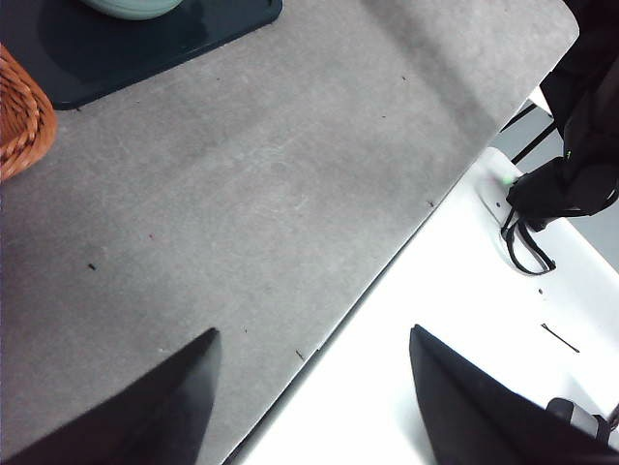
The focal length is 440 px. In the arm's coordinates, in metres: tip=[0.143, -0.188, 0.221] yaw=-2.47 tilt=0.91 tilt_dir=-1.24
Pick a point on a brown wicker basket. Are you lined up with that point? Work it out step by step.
Brown wicker basket: pixel (26, 111)
Where the gripper would land, going straight down: (196, 411)
Offset right in the picture ≈ -0.125 m
Offset up in the picture ≈ 0.148 m
Picture right, in the arm's axes = (cos(yaw), sin(yaw)) = (cos(-2.47), sin(-2.47)) = (-0.783, -0.622)
Picture up, in the arm's axes = (-sin(yaw), cos(yaw)) = (0.622, -0.783)
Move = offset right × picture right + offset up × picture up = -0.125 × (-0.783, -0.622) + 0.148 × (0.622, -0.783) = (0.190, -0.038) m
New position = tip + move = (0.143, -0.188) + (0.190, -0.038) = (0.333, -0.226) m
Length of the move = √(0.190² + (-0.038)²) = 0.194 m
Lined up (within 0.02 m)? 0.194 ≥ 0.02, so no
